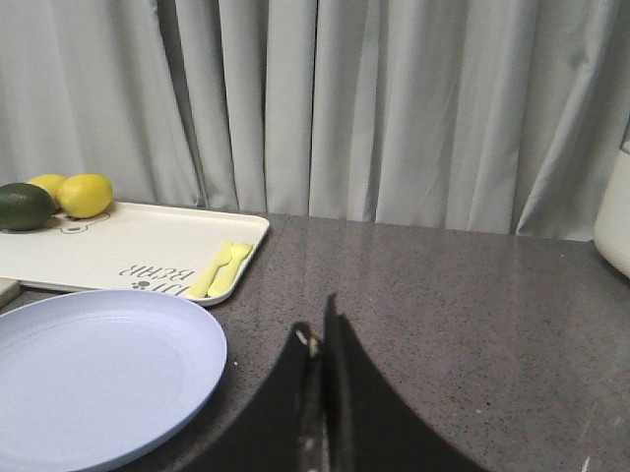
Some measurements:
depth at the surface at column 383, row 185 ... 0.778 metres.
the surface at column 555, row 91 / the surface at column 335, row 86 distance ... 0.318 metres.
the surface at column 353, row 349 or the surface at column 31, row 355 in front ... The surface at column 353, row 349.
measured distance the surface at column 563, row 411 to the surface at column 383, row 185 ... 0.439 metres.
